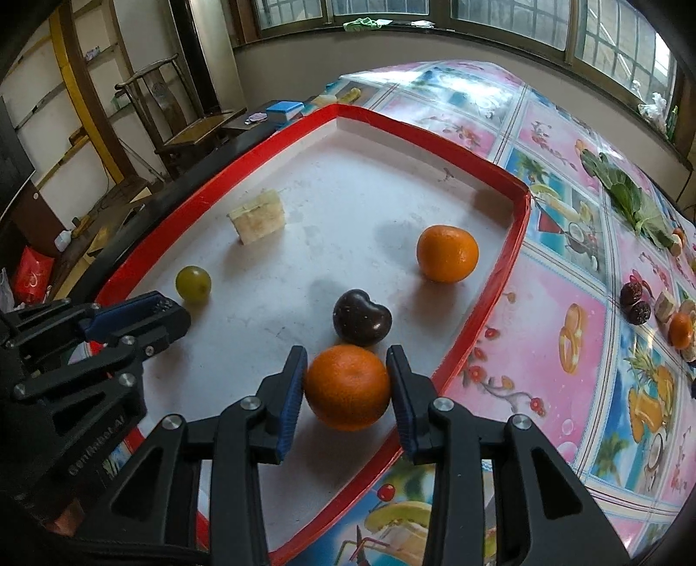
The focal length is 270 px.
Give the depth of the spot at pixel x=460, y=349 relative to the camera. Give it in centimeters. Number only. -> 11.0
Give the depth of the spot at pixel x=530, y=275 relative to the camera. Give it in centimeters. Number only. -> 15.1
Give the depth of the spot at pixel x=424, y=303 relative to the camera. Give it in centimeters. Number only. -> 14.3
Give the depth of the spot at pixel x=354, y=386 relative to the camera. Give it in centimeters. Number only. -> 8.9
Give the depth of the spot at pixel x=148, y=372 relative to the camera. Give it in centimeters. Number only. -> 13.0
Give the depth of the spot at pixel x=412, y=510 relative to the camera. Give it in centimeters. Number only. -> 9.0
